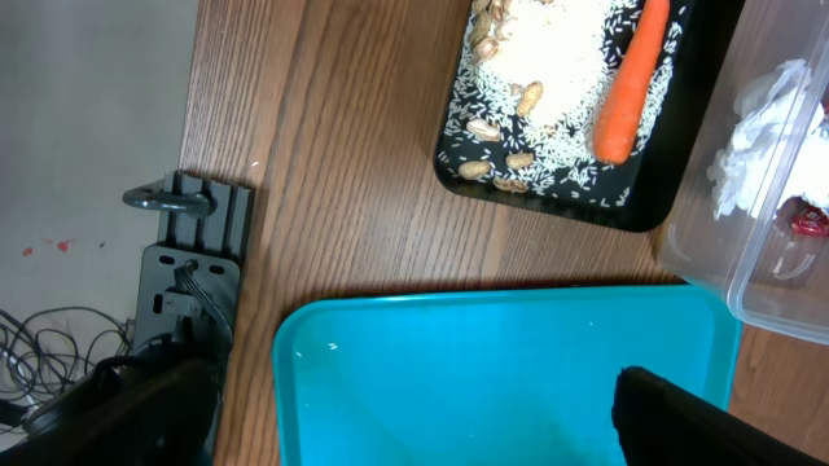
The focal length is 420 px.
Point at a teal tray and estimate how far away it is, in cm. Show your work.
Location: (454, 379)
Edges: (276, 386), (731, 372)
Apparent size = sqrt((731 - 276)^2 + (386 - 372)^2) = 455 px
Actual size: about 41.5 cm
Distance from the camera = focal length * actual size / apparent size = 420 * 41.5 / 455 = 38.3 cm
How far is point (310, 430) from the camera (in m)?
0.375
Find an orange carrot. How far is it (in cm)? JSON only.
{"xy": [617, 124], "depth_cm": 31.0}
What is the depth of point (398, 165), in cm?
33.0
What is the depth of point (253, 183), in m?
0.322
